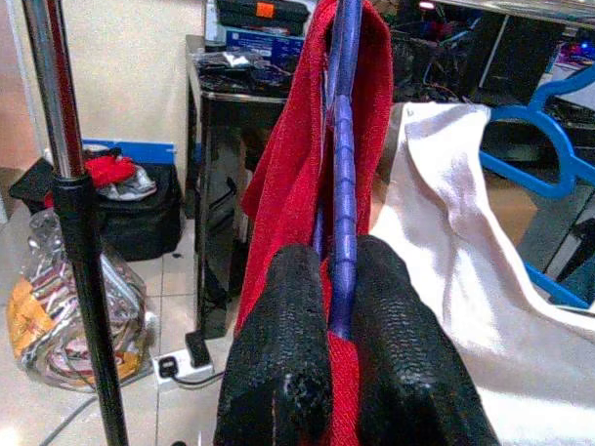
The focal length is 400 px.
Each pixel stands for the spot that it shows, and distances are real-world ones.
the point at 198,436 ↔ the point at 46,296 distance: 48.4 centimeters
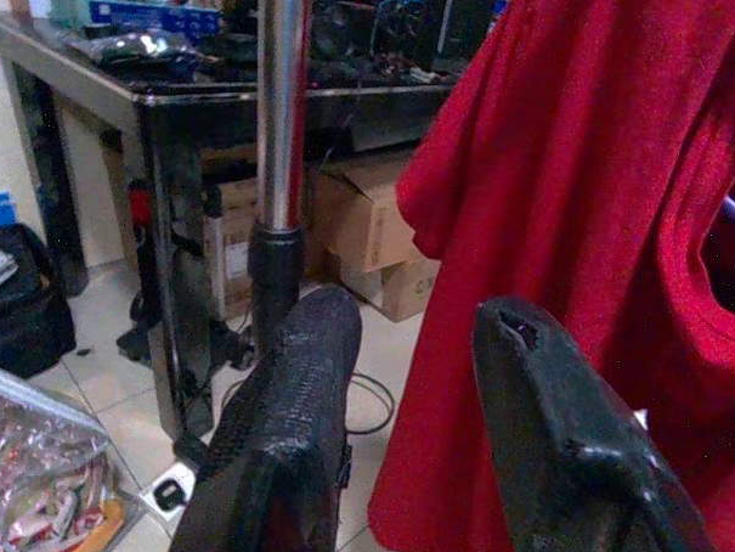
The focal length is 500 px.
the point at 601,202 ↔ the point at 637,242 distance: 2.6 centimeters
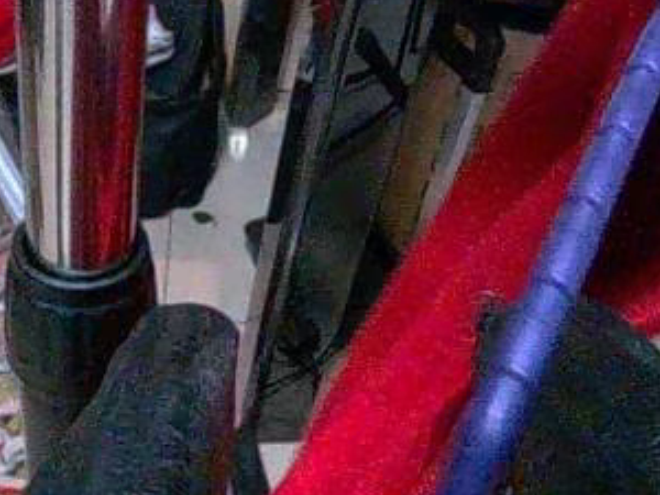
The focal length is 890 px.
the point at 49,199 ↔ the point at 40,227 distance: 0.9 centimeters
